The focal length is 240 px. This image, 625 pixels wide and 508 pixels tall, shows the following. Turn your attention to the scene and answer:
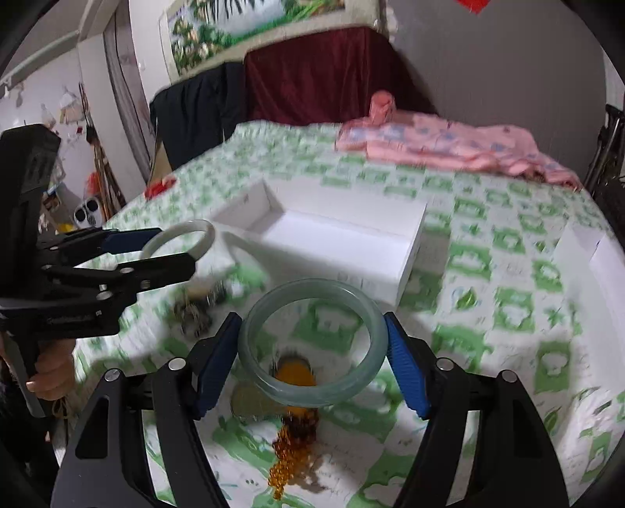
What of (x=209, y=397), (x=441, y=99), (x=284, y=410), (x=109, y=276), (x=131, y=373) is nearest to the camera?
(x=209, y=397)

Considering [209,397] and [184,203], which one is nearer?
[209,397]

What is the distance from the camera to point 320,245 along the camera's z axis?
0.229 meters

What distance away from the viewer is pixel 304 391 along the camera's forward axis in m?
0.086

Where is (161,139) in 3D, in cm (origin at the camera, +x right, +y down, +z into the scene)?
(-70.7, -55.2, 88.3)

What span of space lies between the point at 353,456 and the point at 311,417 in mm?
35

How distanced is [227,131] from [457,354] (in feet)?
3.285

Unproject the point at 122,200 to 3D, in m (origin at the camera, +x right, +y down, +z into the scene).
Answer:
(-2.093, -0.618, 2.030)

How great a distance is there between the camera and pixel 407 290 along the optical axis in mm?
177

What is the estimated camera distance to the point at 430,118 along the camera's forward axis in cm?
53.3

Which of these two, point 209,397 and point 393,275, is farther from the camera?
point 393,275

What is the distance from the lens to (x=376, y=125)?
1.573ft

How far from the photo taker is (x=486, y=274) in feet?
0.559

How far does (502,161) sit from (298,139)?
0.435m

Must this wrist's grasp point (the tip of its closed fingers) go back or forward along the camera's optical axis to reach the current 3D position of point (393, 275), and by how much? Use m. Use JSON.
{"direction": "forward", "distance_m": 0.061}

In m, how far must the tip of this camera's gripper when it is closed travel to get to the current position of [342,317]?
0.047

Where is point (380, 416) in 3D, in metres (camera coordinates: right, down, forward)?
(0.040, 0.093, 0.113)

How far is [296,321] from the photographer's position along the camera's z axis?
6.84 inches

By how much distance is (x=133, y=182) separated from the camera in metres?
2.086

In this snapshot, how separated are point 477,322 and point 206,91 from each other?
1.079m

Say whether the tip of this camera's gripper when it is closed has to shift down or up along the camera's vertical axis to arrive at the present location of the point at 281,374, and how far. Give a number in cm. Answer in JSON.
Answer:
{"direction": "down", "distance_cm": 3.5}

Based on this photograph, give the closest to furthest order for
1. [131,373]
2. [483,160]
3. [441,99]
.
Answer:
[131,373], [483,160], [441,99]

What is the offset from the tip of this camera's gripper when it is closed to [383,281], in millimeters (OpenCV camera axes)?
(41, -21, 6)

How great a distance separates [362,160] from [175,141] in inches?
36.42

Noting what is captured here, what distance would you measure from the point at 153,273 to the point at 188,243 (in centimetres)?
17.1

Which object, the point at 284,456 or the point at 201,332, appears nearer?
the point at 284,456

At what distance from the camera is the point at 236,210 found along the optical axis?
0.821ft
